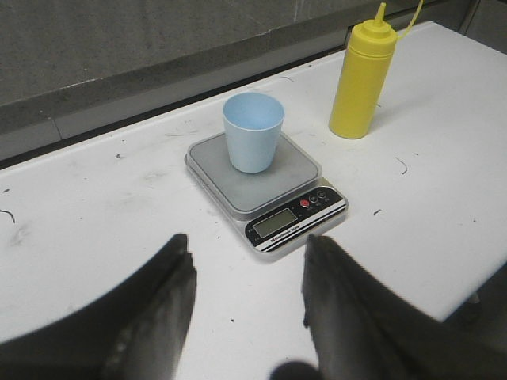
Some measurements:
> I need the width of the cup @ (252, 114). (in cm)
6.4 cm
